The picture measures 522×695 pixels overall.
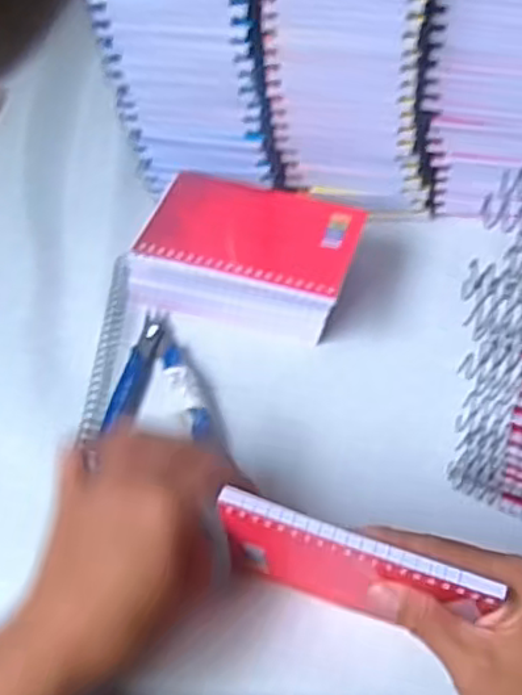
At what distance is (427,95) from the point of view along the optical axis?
474 millimetres

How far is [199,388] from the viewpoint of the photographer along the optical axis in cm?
47.8

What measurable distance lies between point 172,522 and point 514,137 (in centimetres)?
31.8

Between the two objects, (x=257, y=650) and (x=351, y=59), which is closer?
(x=257, y=650)

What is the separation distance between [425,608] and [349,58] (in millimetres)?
307

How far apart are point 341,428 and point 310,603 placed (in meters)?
0.107

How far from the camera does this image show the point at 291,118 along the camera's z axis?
0.500 metres

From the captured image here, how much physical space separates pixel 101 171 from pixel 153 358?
180mm

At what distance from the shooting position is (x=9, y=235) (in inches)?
22.61

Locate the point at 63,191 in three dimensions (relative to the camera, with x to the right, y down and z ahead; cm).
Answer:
(-14.4, -11.5, 58.6)

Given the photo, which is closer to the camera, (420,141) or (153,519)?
(153,519)

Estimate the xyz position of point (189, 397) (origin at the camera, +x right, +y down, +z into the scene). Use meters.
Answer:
(-0.042, 0.030, 0.472)

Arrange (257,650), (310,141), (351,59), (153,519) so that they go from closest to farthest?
(153,519)
(257,650)
(351,59)
(310,141)

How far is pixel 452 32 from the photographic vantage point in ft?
1.455

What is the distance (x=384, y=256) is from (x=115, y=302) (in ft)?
0.597

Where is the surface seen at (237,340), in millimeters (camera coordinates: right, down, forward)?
(-14, -4, 505)

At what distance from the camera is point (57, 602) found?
0.337 m

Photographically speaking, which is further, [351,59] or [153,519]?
[351,59]

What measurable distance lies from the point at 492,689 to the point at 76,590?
0.179 m

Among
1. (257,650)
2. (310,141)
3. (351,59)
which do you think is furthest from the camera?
(310,141)

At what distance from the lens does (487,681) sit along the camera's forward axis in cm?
32.1

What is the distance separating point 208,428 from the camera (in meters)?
0.464

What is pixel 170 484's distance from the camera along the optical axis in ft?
1.195
